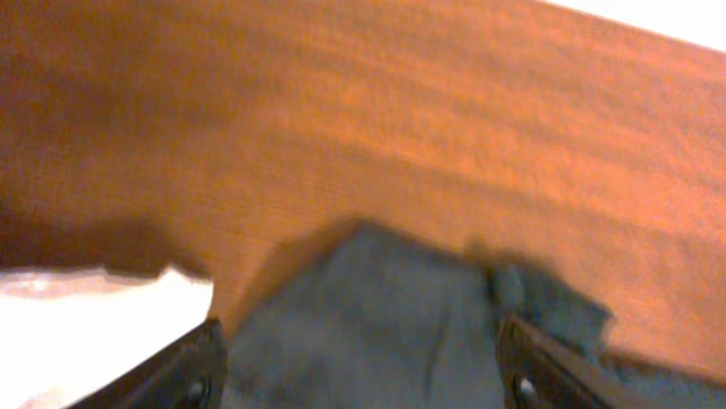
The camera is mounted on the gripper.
If the end effector travels 2 in straight along where it's pointed, does it stop short of the navy garment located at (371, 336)? Answer in JSON.
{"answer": true}
How far above or below the gripper's pointing line does the navy garment sit in the in-hand camera? In inches, please. Answer in JSON. Use signs: + is up.
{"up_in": -3.8}
how much do we shift the wrist sideways to center the fingers on the navy garment
In inches, please. Answer in JSON. Positive means right.
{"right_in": 0.2}
